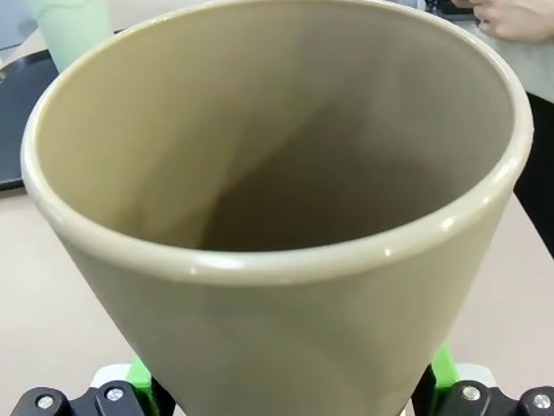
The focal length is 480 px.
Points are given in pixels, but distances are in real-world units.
distance from the spot at [413, 300] to the spot at [300, 382] is roughly 23 mm
Between the spot at [478, 150] and the spot at [480, 59], the distance is 18 mm.
The direct distance between the spot at [529, 366] and the spot at [124, 215] works out to 193 mm.
Given the spot at [529, 366] and the spot at [480, 59], the farther one from the lens is the spot at [529, 366].
Seen from the camera, the spot at [124, 215] lies further off than the spot at [300, 382] by about 37 mm.
